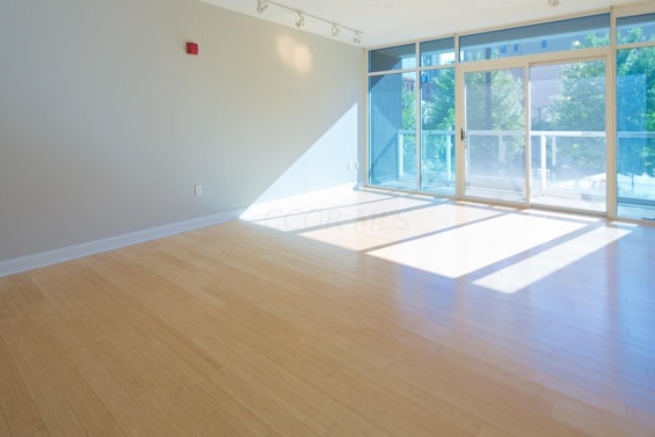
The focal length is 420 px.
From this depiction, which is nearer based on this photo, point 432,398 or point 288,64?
point 432,398

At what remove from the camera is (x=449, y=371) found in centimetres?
203

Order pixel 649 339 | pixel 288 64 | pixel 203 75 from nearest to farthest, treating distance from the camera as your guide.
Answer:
pixel 649 339
pixel 203 75
pixel 288 64

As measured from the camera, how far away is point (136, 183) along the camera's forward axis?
14.7 ft

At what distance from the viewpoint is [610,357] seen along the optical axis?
210cm

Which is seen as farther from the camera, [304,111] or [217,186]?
[304,111]

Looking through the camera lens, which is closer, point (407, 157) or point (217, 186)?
point (217, 186)

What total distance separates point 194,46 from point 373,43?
3.44 meters

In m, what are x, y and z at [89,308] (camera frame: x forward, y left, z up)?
(2.91, 1.64, -0.63)

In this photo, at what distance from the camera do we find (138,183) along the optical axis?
450 cm

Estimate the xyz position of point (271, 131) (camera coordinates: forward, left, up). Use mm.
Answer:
(5901, 786, 1232)

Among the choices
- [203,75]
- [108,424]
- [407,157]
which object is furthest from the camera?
[407,157]

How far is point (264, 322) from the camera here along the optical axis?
2.61 meters

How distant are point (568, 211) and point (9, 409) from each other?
232 inches

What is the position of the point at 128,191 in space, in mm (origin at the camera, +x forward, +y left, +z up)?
(4420, 2099, 281)

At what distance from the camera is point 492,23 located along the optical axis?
569 centimetres

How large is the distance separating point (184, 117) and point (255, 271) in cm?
233

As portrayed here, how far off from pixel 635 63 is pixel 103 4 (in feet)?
18.8

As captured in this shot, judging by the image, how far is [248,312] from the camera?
277 centimetres

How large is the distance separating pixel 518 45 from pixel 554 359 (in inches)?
194

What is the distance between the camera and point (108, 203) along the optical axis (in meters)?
4.27

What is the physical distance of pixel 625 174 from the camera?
4.95 m

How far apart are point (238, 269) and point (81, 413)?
1.87 meters
